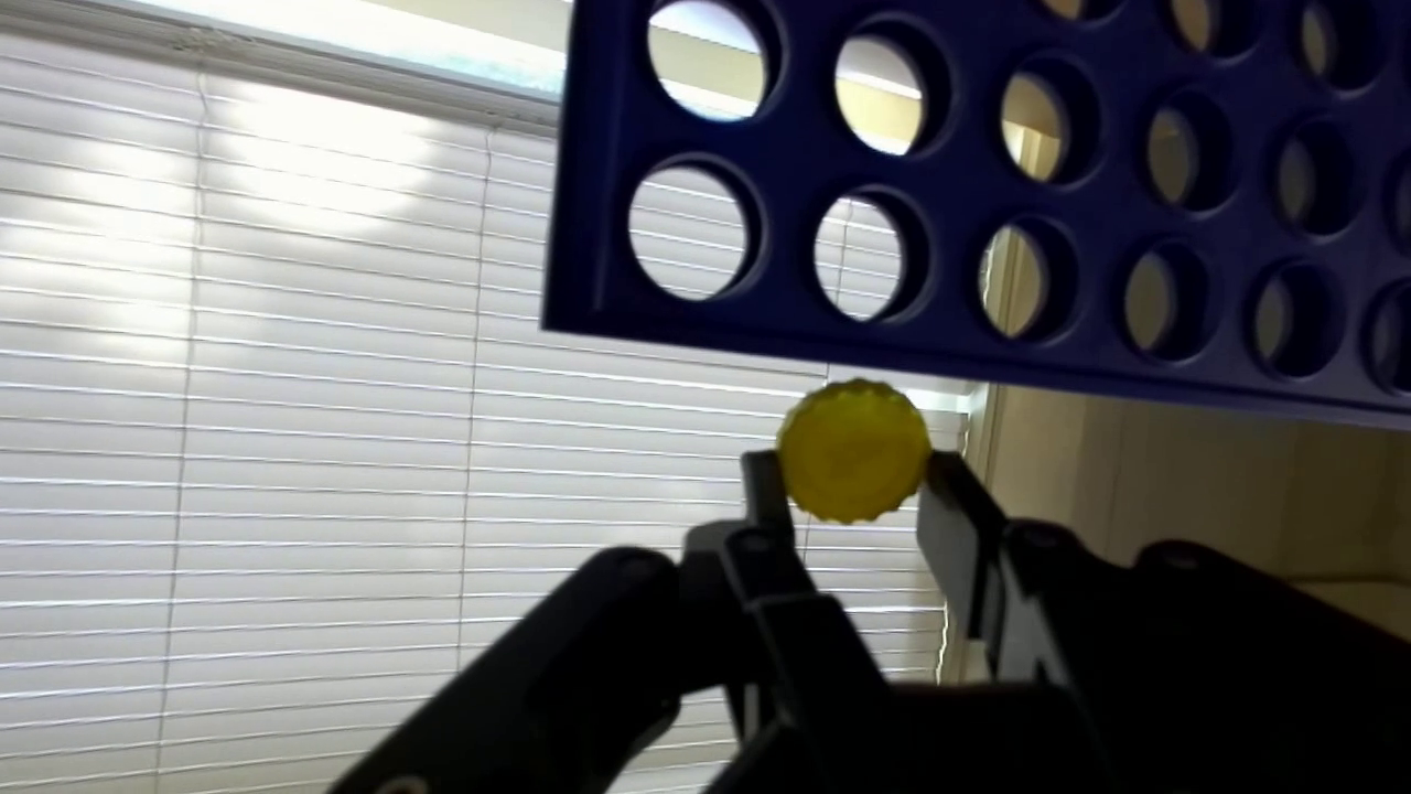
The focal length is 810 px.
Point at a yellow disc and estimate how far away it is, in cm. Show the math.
Position in the image: (854, 442)
Opposite edges: (780, 466), (927, 436)
Size in pixels = √((927 - 780)² + (466 - 436)²) = 150 px
Physical size ≈ 3.0 cm
Distance = focal length × physical size / size in pixels = 810 × 3.0 / 150 = 16.2 cm
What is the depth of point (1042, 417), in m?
0.854
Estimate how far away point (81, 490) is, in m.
0.566
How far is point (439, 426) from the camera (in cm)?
65.4
